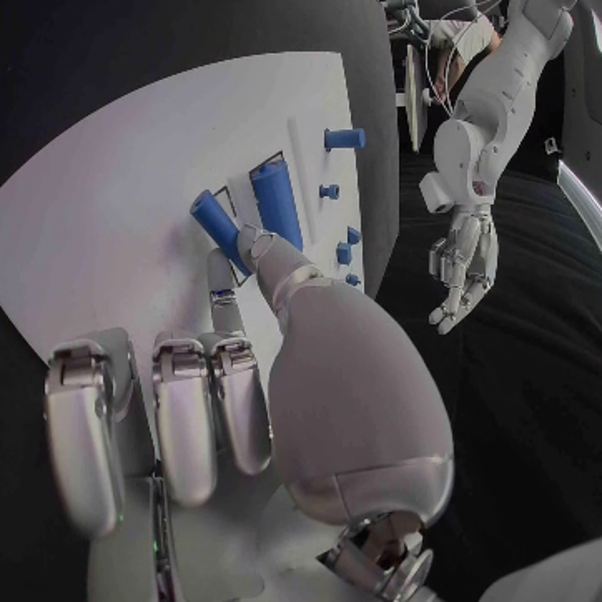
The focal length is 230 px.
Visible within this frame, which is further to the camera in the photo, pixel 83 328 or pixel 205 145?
pixel 205 145

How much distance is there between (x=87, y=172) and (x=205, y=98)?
0.086m

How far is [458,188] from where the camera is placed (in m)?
0.275

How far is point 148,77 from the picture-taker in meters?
0.087

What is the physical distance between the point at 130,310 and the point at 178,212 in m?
0.056

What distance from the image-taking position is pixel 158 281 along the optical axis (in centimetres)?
11.9

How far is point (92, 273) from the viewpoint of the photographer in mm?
84

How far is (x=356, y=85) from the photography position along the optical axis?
0.317 metres

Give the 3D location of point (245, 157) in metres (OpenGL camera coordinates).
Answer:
(-0.041, 0.090, -0.158)

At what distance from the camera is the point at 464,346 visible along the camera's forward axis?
0.787 meters

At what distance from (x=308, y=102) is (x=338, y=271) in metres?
0.192

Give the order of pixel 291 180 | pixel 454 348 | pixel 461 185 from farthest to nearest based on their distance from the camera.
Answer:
1. pixel 454 348
2. pixel 461 185
3. pixel 291 180

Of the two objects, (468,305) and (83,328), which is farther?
(468,305)

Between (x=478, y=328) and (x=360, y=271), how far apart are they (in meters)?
0.737

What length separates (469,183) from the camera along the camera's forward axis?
10.13 inches

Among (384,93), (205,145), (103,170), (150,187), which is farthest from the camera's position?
(384,93)

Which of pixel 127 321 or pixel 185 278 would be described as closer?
pixel 127 321

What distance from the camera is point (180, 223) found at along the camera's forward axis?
4.92 inches

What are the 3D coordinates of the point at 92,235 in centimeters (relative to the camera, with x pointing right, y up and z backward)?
(-10.5, 2.8, -8.1)

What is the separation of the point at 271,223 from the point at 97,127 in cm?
12.4

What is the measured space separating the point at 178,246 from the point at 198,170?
4.3 cm

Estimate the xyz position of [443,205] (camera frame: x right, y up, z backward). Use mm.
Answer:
(209, 111, -284)

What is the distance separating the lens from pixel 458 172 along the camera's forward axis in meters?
0.266
